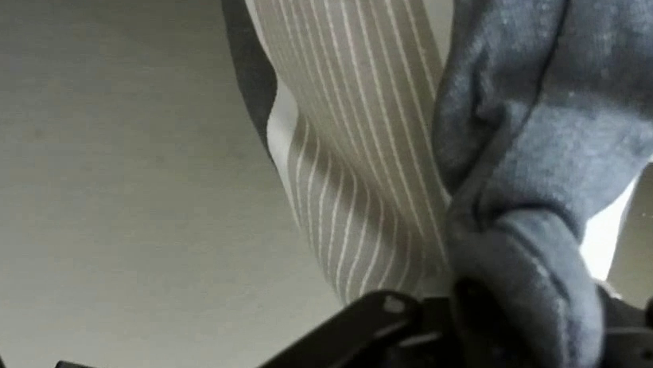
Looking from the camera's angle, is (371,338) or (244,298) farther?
(244,298)

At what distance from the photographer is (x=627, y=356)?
0.091 meters

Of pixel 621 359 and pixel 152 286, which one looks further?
pixel 152 286

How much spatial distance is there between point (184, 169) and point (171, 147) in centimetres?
4.8

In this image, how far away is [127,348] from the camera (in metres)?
0.843

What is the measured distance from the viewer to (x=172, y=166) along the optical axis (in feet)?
3.195

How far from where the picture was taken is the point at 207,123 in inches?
39.99

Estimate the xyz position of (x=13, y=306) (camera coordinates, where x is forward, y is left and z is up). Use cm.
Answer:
(87.3, 43.4, -17.2)

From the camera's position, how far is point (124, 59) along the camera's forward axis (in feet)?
3.542

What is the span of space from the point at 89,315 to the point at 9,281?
12.9 cm

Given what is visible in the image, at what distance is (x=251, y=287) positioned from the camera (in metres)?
0.878

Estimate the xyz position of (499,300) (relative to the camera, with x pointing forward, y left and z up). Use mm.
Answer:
(111, -34, -23)

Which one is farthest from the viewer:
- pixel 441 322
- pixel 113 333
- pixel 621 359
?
pixel 113 333

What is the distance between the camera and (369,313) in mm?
115

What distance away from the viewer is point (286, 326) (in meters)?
0.849

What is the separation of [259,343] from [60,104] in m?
0.532

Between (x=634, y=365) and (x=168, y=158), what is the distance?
3.103 feet

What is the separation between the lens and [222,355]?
83.2cm

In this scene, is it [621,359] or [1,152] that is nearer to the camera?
[621,359]

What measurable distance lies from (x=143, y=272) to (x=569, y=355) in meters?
0.863

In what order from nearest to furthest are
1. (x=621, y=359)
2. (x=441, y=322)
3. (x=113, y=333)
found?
(x=621, y=359)
(x=441, y=322)
(x=113, y=333)

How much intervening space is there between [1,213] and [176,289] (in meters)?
0.295

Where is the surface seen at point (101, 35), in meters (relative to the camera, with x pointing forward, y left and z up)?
(1.104, 0.399, 0.266)
